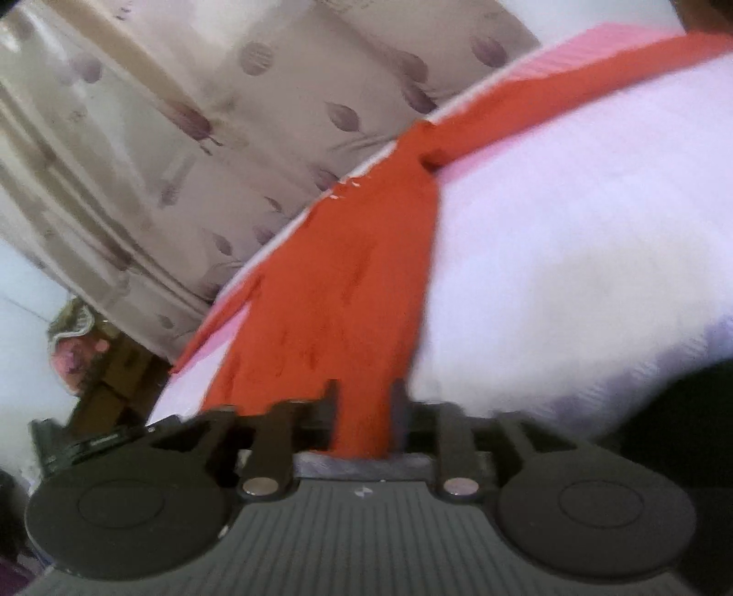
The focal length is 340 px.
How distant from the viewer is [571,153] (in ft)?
0.635

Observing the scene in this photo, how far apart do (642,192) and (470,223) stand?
0.419 ft

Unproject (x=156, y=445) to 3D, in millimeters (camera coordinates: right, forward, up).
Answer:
(-48, 67, -33)

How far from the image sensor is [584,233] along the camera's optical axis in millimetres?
146

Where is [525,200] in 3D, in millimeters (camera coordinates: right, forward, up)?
(110, 202, 71)

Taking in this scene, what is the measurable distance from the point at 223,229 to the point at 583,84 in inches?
35.00

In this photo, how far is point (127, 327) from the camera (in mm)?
1162

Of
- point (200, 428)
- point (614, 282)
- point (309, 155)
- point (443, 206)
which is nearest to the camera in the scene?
point (200, 428)

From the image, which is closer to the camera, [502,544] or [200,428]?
[502,544]

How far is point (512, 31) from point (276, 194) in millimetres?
640

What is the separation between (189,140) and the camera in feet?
2.335

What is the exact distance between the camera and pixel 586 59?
0.268 metres

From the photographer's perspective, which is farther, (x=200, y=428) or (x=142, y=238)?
(x=142, y=238)

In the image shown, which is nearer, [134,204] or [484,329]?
[484,329]

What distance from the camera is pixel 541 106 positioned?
0.273m

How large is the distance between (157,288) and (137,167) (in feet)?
1.320

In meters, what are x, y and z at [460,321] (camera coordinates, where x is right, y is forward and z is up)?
(0.053, 0.178, -0.007)

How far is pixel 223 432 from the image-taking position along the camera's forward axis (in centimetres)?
7.6

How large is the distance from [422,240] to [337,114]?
0.518 metres

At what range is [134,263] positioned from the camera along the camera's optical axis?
0.938 m

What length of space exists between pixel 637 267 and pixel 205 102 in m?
0.828

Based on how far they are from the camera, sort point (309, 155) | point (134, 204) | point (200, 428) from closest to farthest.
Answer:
1. point (200, 428)
2. point (309, 155)
3. point (134, 204)

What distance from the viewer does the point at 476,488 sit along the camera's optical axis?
5.6 centimetres
